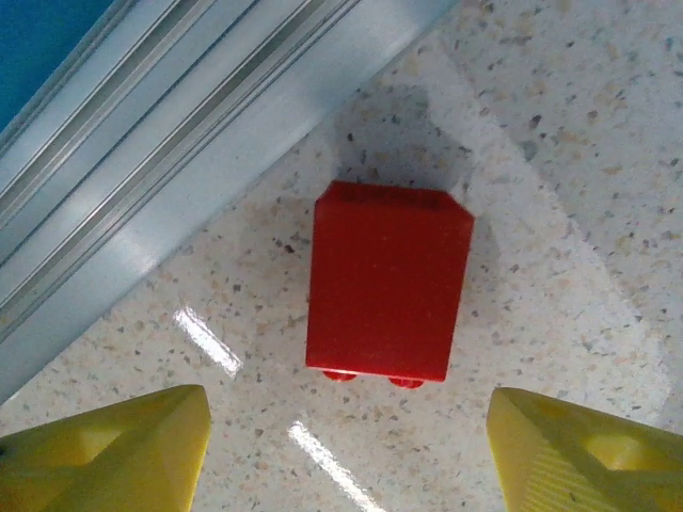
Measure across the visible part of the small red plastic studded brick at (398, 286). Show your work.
Physical size ≈ 3.4 cm
Edges: (311, 278), (460, 292)
Size in pixels = √((460 - 311)² + (292 - 278)²) = 150 px
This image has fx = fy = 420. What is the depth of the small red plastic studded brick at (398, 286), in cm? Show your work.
Distance from the camera = focal length × physical size / size in pixels = 420 × 3.4 / 150 = 9.5 cm
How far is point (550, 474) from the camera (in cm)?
6.7
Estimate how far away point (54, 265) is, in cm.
12.5
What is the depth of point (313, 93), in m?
0.106
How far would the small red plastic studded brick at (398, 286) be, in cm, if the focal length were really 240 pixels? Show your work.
Distance from the camera = focal length × physical size / size in pixels = 240 × 3.4 / 150 = 5.4 cm
